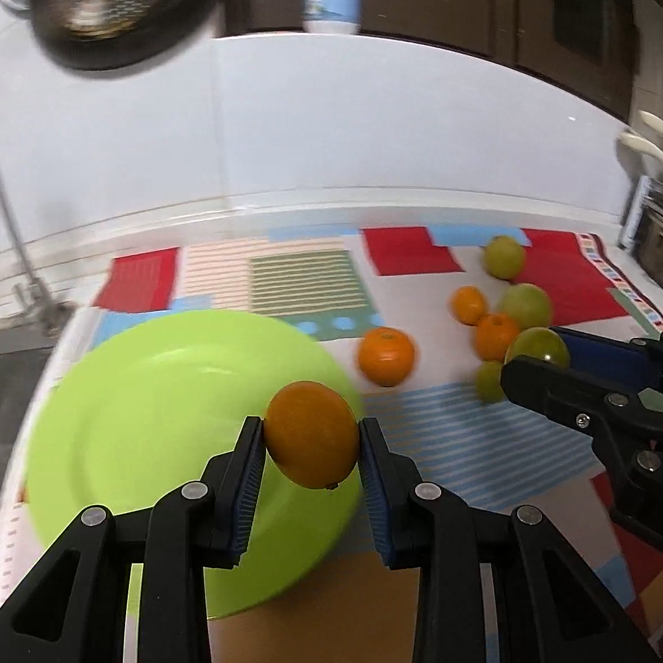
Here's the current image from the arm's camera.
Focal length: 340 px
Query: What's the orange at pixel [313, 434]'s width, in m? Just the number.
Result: 0.032
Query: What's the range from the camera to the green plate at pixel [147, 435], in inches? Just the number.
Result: 7.8
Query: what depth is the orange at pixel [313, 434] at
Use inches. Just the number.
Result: 4.2
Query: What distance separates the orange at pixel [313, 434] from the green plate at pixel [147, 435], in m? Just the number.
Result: 0.143
